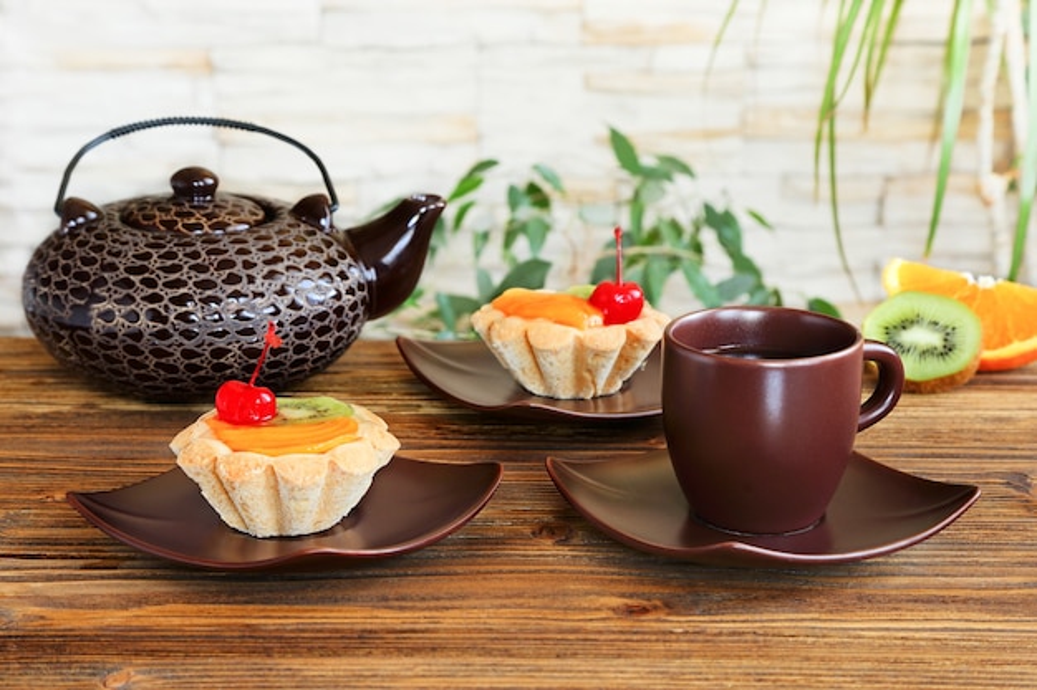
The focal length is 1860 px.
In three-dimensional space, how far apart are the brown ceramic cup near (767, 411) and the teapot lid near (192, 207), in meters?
0.321 meters
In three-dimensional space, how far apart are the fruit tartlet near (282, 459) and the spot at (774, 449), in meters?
0.179 meters
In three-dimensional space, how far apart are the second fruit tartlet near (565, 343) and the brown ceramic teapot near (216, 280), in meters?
0.158 meters
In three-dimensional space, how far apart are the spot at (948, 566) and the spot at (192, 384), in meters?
0.349 meters
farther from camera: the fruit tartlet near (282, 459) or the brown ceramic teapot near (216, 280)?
the brown ceramic teapot
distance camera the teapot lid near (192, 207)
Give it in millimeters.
864 millimeters
